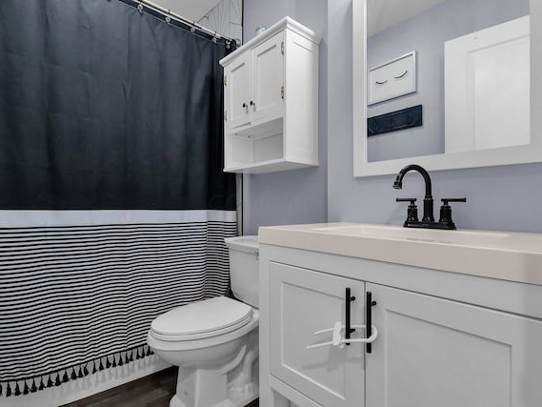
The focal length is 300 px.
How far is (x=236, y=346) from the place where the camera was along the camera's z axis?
133 centimetres

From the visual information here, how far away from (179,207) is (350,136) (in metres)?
1.03

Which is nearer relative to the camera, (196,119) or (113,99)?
(113,99)

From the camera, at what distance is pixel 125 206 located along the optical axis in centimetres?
156

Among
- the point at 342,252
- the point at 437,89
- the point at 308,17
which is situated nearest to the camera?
the point at 342,252

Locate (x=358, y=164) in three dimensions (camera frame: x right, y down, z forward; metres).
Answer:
(0.38, -0.17, 1.31)

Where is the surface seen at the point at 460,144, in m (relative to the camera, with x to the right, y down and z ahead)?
(0.66, -0.21, 1.05)

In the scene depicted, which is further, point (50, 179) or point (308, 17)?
point (308, 17)

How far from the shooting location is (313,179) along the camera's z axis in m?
1.60

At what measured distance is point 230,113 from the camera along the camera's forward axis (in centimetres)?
175

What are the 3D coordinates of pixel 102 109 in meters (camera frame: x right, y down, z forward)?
(-0.84, -0.47, 1.50)

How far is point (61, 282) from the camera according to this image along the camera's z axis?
1374 millimetres

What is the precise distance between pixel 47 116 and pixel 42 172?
0.25 metres

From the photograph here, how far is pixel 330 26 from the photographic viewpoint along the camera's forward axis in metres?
1.43

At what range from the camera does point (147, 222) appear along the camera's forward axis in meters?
1.64

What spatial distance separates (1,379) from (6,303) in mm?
320

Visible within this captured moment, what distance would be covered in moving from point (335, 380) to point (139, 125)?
1496 mm

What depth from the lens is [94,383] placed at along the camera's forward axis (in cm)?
153

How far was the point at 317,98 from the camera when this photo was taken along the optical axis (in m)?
1.55

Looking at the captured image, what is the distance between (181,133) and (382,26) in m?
1.17

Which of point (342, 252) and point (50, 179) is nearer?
point (342, 252)

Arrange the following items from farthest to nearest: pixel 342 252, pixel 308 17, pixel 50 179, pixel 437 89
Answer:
pixel 308 17 → pixel 50 179 → pixel 437 89 → pixel 342 252

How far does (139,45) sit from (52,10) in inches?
15.1
